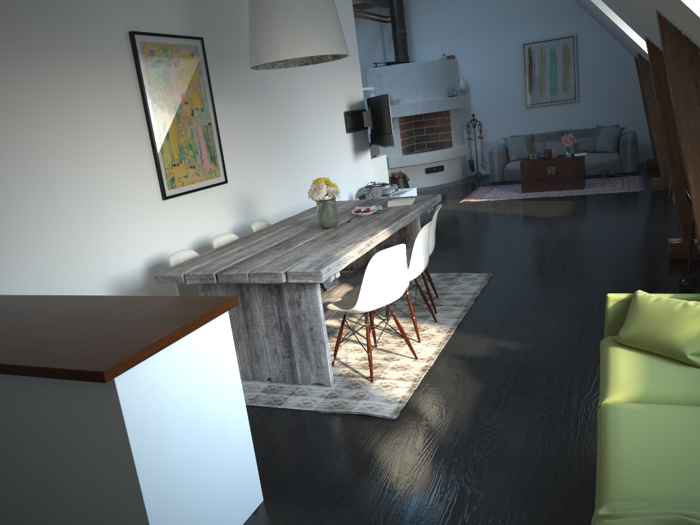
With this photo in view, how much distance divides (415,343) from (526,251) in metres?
2.44

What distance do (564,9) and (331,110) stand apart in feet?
20.6

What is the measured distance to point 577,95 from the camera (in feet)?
36.7

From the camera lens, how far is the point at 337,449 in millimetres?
2950

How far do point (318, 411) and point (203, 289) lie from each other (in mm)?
1093

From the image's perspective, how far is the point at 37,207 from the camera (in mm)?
3529

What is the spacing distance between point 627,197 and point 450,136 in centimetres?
441

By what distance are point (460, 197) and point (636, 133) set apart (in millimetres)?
3454

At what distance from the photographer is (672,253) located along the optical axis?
17.0ft

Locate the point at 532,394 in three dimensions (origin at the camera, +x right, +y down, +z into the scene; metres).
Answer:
(0.97, 0.70, 3.22)

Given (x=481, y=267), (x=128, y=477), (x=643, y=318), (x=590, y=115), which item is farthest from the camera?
(x=590, y=115)

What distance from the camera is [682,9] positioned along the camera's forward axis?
7.88 ft

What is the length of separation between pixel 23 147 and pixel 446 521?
2994 millimetres

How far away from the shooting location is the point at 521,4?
11198 mm

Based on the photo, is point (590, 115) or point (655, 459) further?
point (590, 115)

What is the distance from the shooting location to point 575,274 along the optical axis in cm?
515

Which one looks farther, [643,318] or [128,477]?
[643,318]

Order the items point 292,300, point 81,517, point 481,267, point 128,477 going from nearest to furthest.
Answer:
point 128,477, point 81,517, point 292,300, point 481,267

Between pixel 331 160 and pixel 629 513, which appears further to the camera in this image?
pixel 331 160

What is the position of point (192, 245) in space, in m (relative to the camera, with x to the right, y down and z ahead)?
(-1.24, -0.14, 4.78)

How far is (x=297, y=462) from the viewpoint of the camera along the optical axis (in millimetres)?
2886

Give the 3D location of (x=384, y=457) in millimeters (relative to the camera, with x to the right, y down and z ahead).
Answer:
(161, 911, 2830)

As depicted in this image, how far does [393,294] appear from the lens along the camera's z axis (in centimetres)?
361
